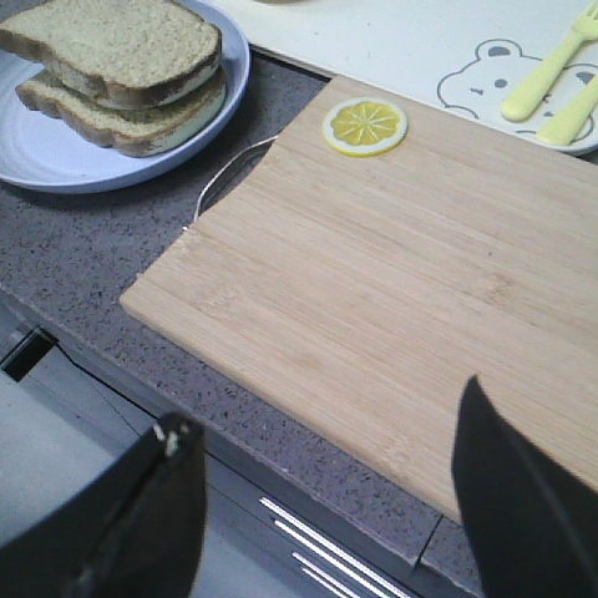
[INFO] forward distance from the gripper tips along the approach axis to the yellow fork at (x=560, y=56): 0.399 m
[INFO] sideways offset of the yellow fork at (x=560, y=56) from fingertips: right 0.180 m
[INFO] Cam view up-or-down from the gripper's centerline for the yellow fork at (x=560, y=56): up
